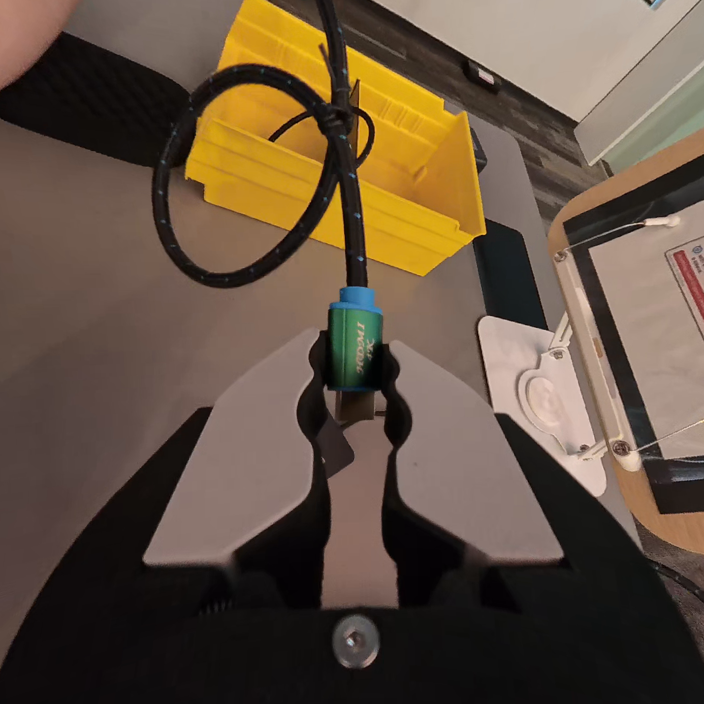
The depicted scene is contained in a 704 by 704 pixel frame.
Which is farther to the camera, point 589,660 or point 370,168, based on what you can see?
point 370,168

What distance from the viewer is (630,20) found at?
254.1 centimetres

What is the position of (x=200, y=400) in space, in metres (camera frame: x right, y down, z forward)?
(-0.123, 0.041, 0.325)

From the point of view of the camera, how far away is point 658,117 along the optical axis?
287.1 centimetres

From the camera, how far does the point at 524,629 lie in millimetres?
50

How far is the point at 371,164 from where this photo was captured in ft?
1.826

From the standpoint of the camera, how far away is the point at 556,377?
0.520 m

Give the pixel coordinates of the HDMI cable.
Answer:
(339, 177)

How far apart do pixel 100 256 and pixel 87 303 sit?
46mm

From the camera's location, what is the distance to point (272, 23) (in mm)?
444

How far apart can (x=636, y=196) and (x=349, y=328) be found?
0.394 meters

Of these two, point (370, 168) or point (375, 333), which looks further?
point (370, 168)

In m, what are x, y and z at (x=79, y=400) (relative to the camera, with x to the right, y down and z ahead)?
(-0.196, 0.035, 0.290)

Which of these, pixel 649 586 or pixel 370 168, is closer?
pixel 649 586

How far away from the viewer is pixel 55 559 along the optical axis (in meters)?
0.247

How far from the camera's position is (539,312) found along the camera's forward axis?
58.0 centimetres

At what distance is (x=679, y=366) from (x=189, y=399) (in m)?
0.391

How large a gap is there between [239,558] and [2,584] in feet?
0.890
